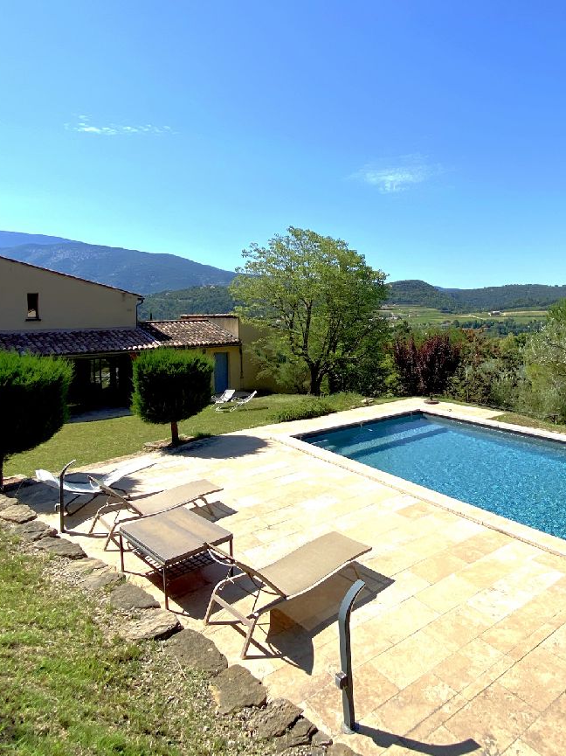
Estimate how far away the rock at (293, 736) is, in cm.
309.8
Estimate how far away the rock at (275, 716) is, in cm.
318.8
